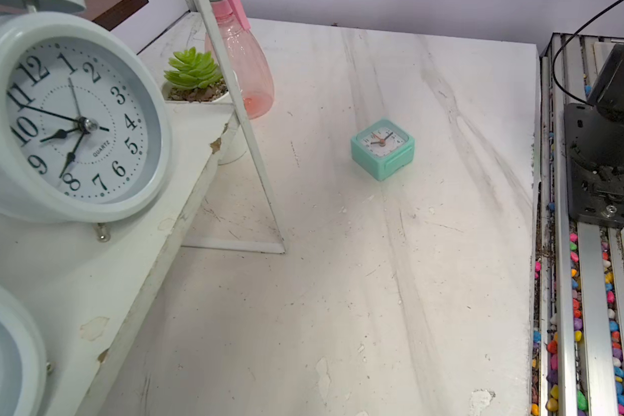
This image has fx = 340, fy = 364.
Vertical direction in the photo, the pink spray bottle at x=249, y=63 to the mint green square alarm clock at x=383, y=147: down.
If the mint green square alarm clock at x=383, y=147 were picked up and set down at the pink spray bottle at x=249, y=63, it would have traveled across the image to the left.
